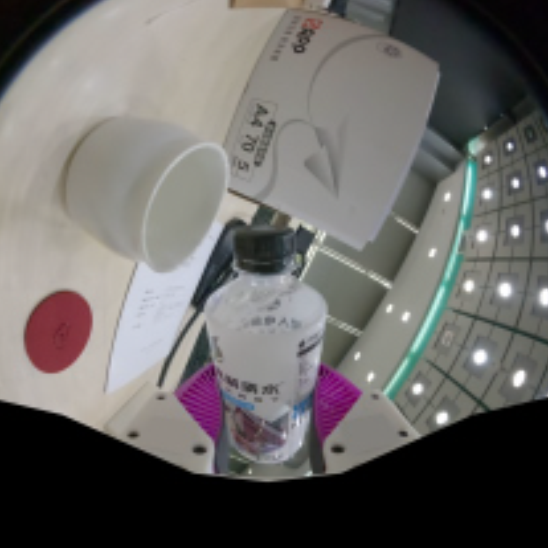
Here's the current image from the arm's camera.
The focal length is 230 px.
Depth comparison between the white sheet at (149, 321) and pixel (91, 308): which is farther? white sheet at (149, 321)
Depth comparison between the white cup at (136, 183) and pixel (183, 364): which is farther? pixel (183, 364)
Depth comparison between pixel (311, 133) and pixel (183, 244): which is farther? pixel (311, 133)
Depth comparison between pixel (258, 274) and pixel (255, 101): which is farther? pixel (255, 101)
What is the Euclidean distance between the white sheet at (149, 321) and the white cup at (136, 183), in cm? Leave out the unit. 27.5
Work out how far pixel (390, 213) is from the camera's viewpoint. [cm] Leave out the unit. 448.4
